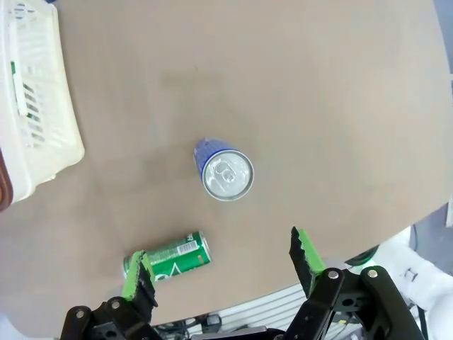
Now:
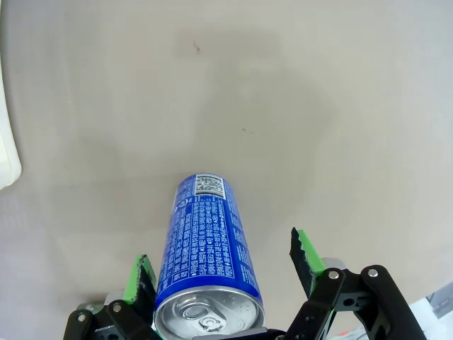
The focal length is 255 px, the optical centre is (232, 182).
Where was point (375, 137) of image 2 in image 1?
[310, 107]
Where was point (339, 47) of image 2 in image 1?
[276, 59]
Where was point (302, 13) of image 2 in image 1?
[252, 44]
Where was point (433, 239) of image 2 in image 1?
[384, 177]
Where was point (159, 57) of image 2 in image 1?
[178, 79]
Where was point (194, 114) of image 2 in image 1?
[201, 109]
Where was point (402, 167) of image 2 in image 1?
[336, 124]
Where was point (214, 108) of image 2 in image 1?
[211, 104]
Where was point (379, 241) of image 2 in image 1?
[336, 180]
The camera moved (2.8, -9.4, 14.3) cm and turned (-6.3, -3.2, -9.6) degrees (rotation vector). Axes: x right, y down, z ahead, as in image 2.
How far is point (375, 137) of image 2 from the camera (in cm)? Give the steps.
Same point in image 1: (310, 107)
Lens distortion: too large to triangulate
Depth ≈ 22.8 cm
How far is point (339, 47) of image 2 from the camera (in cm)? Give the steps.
Same point in image 1: (276, 59)
Lens distortion: too large to triangulate
Depth ≈ 19.1 cm
